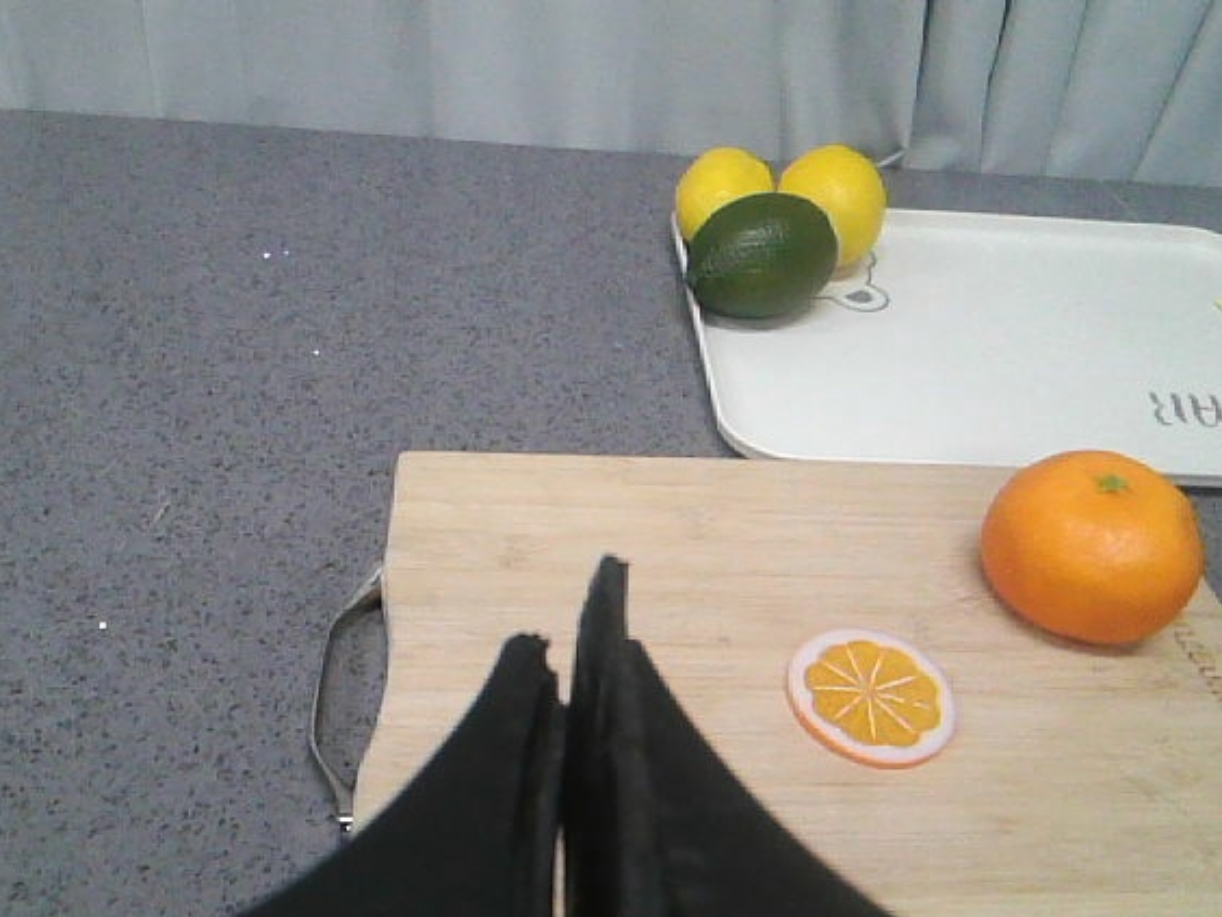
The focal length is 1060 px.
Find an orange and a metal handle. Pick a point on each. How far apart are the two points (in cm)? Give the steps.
Orange: at (1090, 536), depth ~ 37.9 cm
Metal handle: at (369, 595), depth ~ 39.8 cm
Difference in the image plane ~ 26.1 cm
Depth difference = 39.8 - 37.9 = 1.9 cm
Total distance = sqrt(difference in the image plane**2 + depth difference**2) = sqrt(26.1**2 + 1.9**2) = 26.2 cm
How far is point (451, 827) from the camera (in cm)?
7.9
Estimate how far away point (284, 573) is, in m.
0.410
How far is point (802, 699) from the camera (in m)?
0.364
